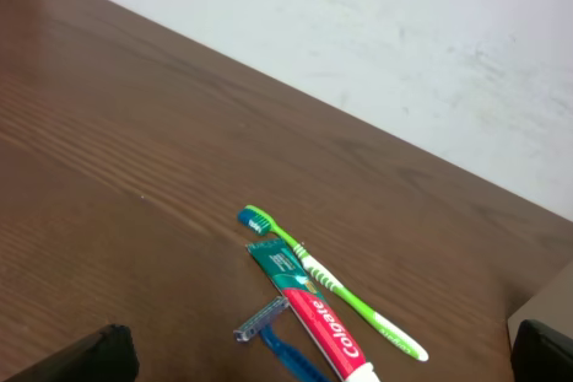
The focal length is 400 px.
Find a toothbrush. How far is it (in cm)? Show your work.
Position in the image: (253, 215)
Edges: (243, 209), (427, 357)
Span in pixels = √((427 − 243)² + (357 − 209)²) = 236 px
Actual span ≈ 18.4 cm
Depth = focal length × actual span ÷ span in pixels = 400 × 18.4 ÷ 236 = 31.2 cm
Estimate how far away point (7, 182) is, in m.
0.279
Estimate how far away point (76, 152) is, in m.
0.327
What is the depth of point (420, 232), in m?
0.425
